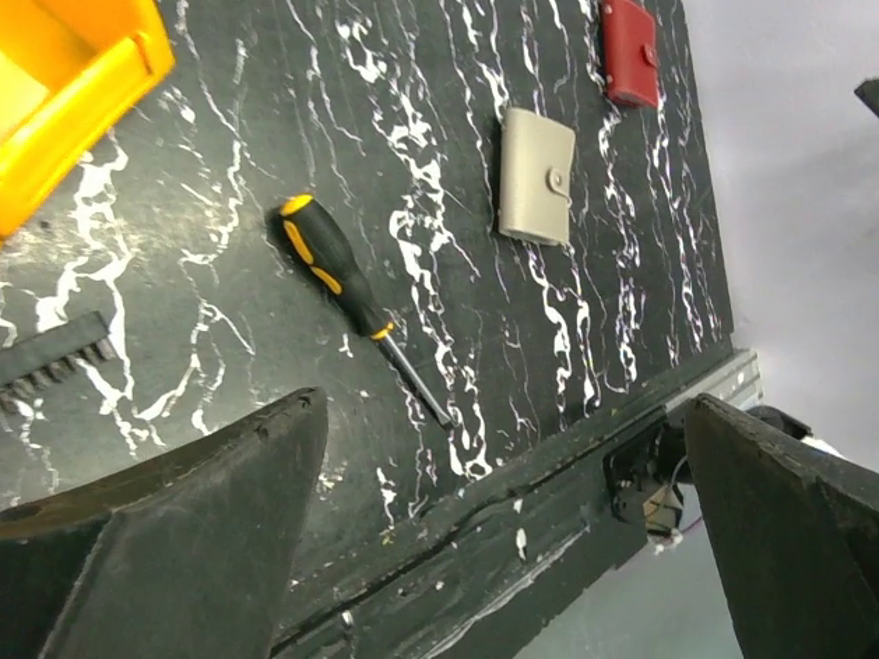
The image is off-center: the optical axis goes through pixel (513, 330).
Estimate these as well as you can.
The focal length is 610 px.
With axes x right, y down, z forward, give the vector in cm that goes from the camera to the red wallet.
(12.3, -32.4, 63.7)
